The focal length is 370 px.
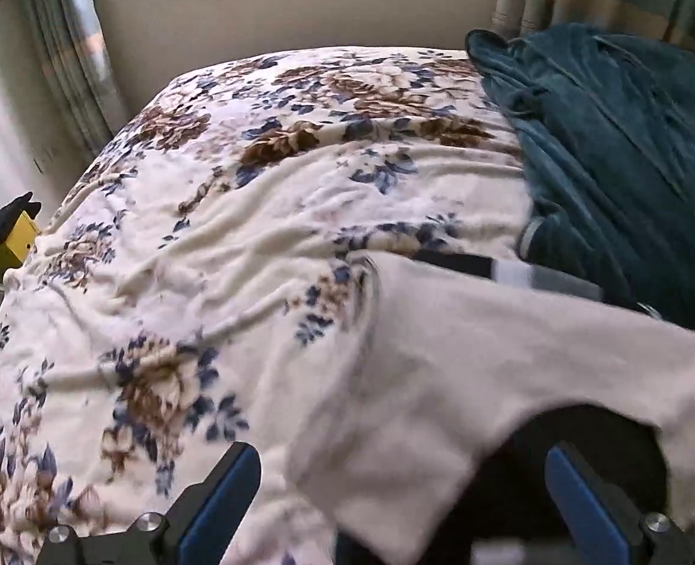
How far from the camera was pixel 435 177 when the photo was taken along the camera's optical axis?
539mm

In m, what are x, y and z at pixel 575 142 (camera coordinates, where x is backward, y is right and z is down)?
(-0.460, 0.347, -0.238)

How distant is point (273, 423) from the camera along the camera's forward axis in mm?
326

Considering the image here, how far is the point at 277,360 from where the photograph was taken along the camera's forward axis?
0.376m

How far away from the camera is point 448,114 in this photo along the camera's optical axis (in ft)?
2.071

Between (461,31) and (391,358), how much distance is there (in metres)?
1.237

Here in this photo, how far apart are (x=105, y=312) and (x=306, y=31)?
114.6 cm

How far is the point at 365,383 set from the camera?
0.203 m

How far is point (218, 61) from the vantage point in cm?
117.2

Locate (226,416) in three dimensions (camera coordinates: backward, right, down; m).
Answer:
(-0.328, -0.124, 0.127)

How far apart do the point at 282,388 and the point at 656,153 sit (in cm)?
59.6

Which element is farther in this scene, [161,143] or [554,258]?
[161,143]

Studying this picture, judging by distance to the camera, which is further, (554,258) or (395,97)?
(395,97)

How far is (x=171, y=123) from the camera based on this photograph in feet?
2.468

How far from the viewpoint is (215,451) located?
0.305 m

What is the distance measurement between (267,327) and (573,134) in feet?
1.772

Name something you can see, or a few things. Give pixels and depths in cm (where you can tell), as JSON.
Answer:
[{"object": "black garment", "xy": [612, 444]}, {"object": "heaped teal blanket", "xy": [666, 172], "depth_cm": 34.0}, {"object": "cream garment", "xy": [506, 352], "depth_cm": 19.5}, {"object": "floral bedspread", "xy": [218, 232], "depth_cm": 50.5}]

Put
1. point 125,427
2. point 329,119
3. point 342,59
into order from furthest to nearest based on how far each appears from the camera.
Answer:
point 342,59 > point 329,119 > point 125,427
